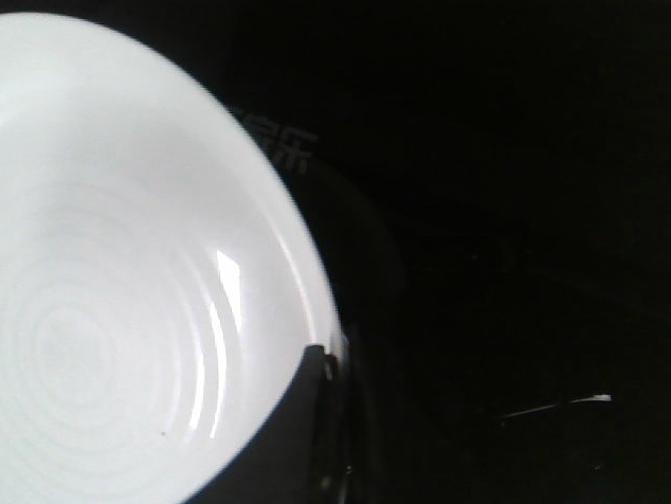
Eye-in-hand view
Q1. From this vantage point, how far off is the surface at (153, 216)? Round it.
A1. Approximately 5 in.

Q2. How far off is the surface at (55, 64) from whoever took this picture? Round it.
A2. About 5 in.

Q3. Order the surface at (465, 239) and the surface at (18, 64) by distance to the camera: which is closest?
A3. I'd say the surface at (18, 64).

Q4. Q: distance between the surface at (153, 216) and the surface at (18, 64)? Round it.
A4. Roughly 2 in in a straight line.

